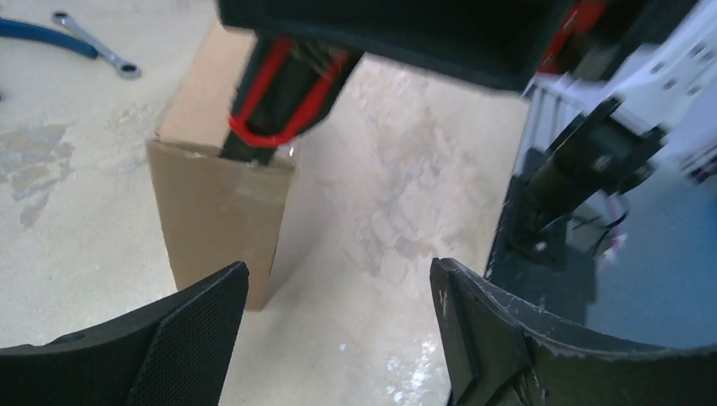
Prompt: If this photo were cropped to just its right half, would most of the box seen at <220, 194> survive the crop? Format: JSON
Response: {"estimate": "no"}

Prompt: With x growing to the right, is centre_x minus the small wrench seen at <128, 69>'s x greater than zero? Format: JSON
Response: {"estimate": "yes"}

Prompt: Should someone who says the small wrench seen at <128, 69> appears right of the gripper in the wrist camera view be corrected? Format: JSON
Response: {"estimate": "yes"}

